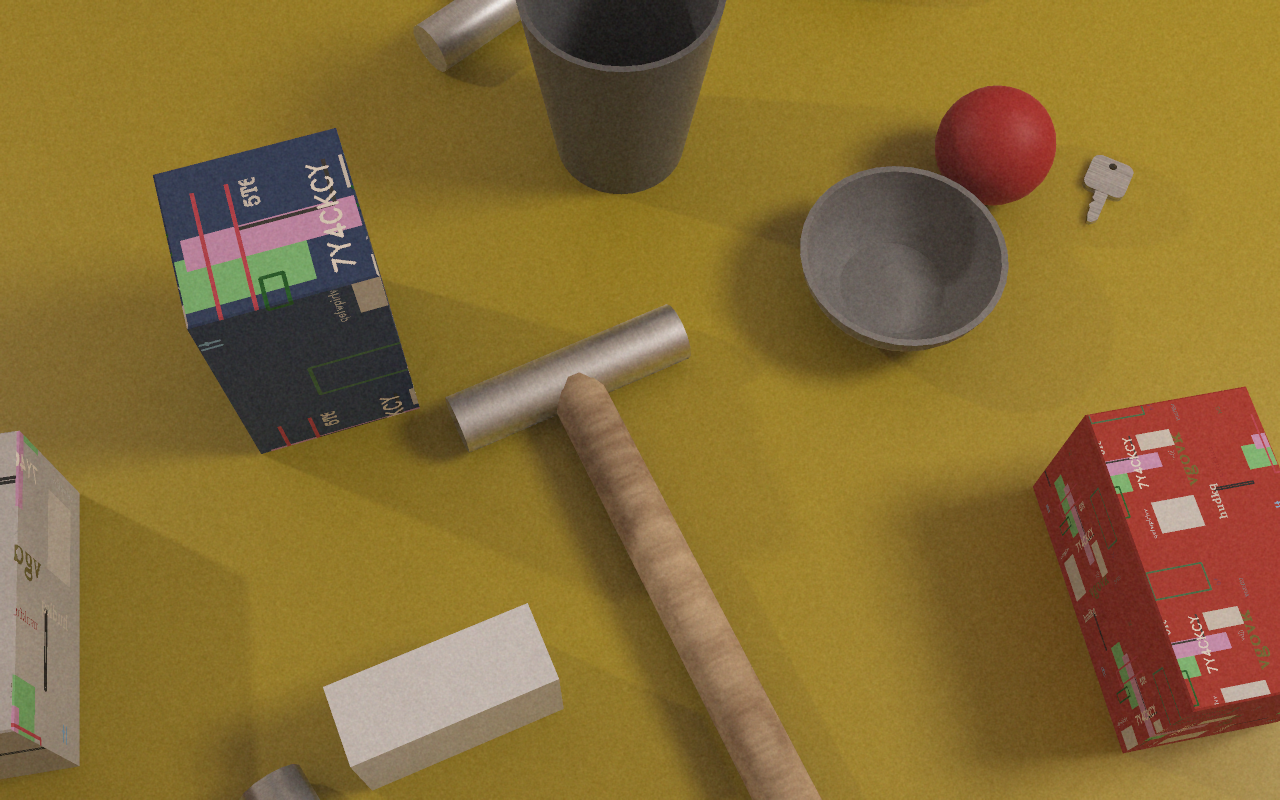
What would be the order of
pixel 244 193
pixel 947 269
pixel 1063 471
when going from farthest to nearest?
pixel 947 269 > pixel 1063 471 > pixel 244 193

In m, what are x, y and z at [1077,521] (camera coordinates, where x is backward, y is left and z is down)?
(-0.585, -0.183, 0.051)

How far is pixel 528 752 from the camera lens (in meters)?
0.576

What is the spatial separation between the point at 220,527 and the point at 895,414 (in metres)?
0.307

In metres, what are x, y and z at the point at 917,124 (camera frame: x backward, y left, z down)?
(-0.713, -0.141, -0.140)

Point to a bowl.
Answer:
(903, 258)

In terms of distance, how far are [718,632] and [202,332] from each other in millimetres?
236

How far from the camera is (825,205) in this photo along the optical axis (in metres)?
0.653

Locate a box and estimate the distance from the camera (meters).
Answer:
(285, 290), 0.528 meters

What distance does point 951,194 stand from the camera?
25.90 inches

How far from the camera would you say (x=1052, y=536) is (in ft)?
2.019

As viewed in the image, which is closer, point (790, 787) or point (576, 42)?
point (790, 787)

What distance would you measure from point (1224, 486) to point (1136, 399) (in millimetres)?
109

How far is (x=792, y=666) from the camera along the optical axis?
1.946 ft

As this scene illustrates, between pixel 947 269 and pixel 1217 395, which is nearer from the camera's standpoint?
pixel 1217 395

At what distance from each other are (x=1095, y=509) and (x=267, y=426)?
35.0 cm

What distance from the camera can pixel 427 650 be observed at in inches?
21.31

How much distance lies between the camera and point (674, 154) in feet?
2.225

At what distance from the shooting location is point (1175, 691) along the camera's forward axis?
1.705 feet
